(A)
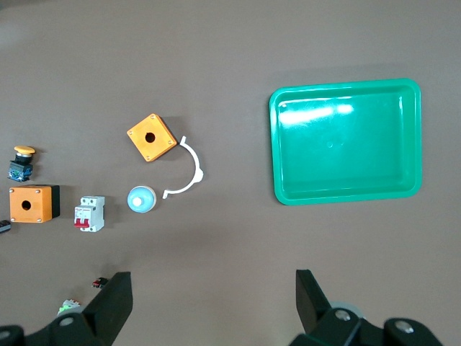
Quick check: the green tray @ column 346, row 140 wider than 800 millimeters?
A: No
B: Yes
A: No
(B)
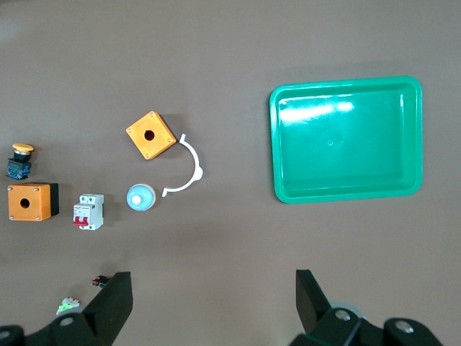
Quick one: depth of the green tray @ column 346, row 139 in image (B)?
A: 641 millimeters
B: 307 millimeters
A: 641 millimeters
